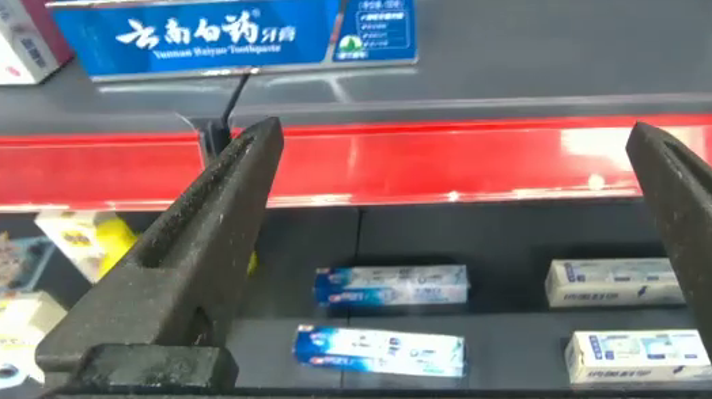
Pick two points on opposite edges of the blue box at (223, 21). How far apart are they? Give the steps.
Physical size ≈ 18.0 cm
Opposite edges: (61, 30), (413, 12)
Size in the image = √((413 − 61)² + (30 − 12)²) = 352 px
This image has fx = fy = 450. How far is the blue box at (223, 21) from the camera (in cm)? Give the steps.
Distance = focal length × physical size / size in the image = 450 × 18.0 / 352 = 23.0 cm
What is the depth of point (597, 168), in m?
0.215
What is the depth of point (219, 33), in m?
0.228
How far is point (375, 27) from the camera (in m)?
0.230
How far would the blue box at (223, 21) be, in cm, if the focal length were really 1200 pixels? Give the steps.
Distance = focal length × physical size / size in the image = 1200 × 18.0 / 352 = 61.4 cm
